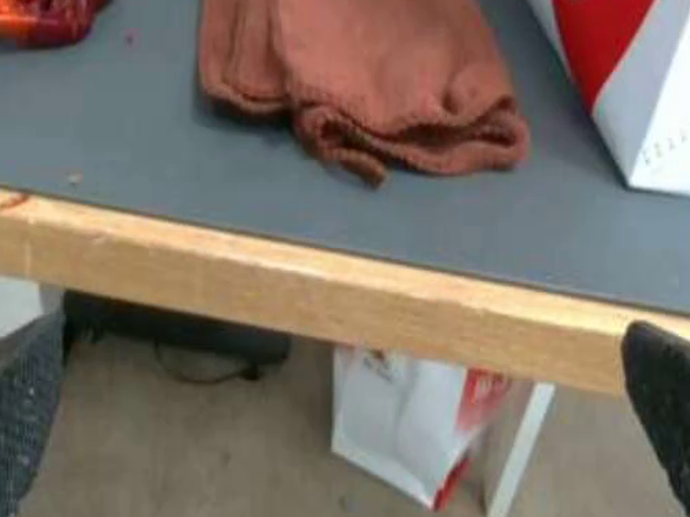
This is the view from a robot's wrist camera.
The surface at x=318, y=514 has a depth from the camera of 1072 mm.
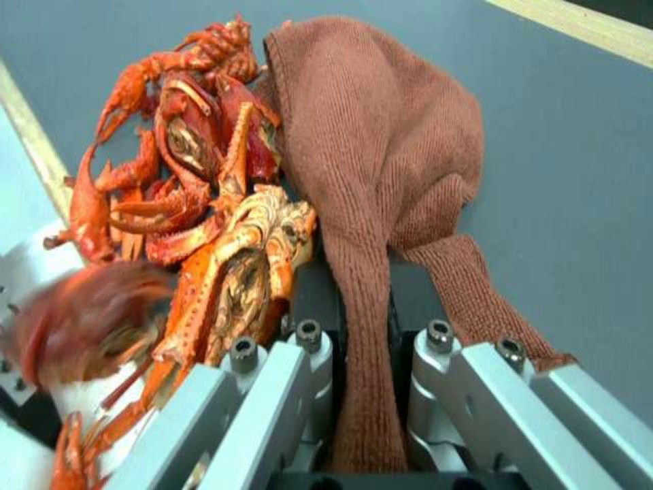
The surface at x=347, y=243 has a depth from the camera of 106 mm.
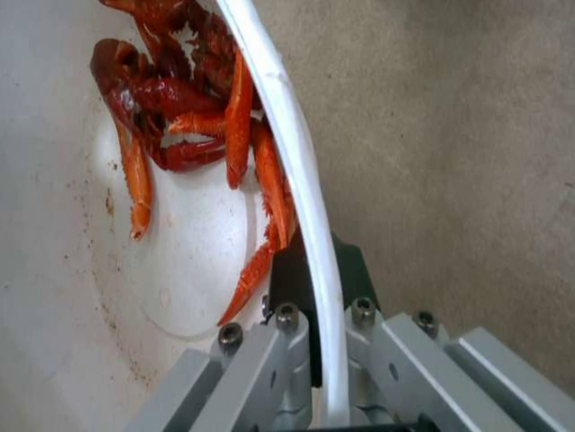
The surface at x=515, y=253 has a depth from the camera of 581 mm.
